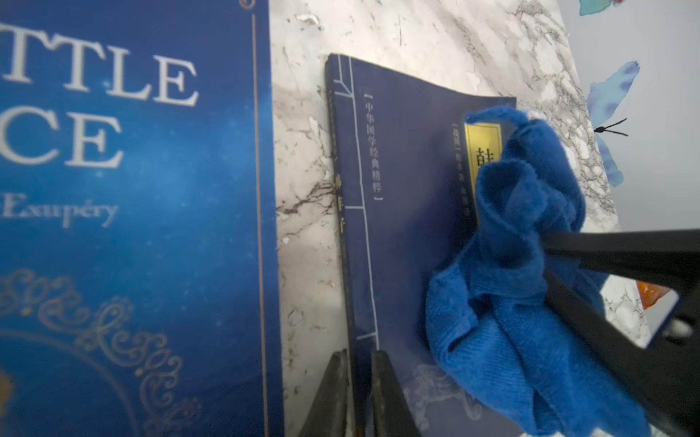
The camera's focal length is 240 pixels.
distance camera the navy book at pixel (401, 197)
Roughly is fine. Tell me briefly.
The navy book at pixel (401, 197) appears at a camera distance of 4 in.
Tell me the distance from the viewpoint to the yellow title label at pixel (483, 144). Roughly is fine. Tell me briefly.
The yellow title label at pixel (483, 144) has a depth from the camera of 5 in.
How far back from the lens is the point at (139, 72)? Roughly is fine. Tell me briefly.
The range from the camera to the point at (139, 72) is 3 in.
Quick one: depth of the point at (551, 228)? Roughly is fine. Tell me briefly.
In camera coordinates, the point at (551, 228) has a depth of 4 in.
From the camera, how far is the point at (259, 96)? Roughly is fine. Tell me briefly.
The point at (259, 96) sits 4 in from the camera.
